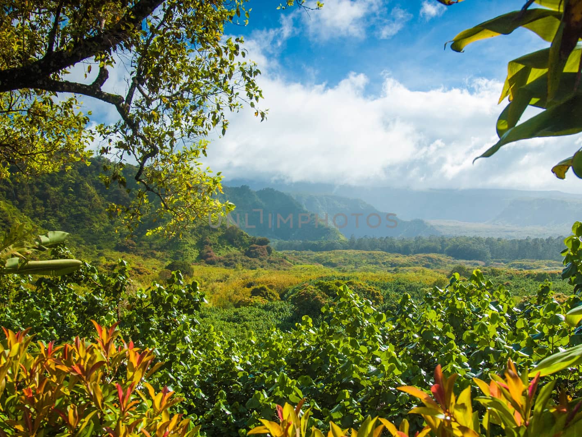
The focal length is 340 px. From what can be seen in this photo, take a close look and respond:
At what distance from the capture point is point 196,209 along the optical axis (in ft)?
15.7

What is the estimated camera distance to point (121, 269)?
349 cm

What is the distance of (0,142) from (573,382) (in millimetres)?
8160

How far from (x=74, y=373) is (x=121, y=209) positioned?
339 cm

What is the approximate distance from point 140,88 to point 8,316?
10.0 feet

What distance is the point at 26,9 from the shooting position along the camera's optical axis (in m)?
3.78

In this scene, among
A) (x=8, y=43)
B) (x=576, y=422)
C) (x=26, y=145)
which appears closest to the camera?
(x=576, y=422)

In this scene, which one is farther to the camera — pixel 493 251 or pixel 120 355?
pixel 493 251

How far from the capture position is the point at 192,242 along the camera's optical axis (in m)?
42.6

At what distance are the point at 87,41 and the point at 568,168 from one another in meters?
3.69

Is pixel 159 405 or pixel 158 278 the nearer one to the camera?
pixel 159 405

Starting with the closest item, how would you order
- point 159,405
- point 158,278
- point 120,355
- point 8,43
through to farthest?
1. point 159,405
2. point 120,355
3. point 8,43
4. point 158,278

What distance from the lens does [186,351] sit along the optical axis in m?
3.17

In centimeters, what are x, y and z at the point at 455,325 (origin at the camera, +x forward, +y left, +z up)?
(276, -135, -88)

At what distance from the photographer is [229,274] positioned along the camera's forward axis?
108 ft

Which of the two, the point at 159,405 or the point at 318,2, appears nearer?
the point at 159,405

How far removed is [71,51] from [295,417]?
11.4 ft

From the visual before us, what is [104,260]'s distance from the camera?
905 inches

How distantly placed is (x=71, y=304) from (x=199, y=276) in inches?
1033

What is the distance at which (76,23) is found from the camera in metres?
3.39

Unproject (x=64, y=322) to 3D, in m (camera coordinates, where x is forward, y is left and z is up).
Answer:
(4.02, 2.61, -1.20)

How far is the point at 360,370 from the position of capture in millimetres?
2122

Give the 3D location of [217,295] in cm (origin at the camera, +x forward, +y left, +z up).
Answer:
(2186, 461, -492)
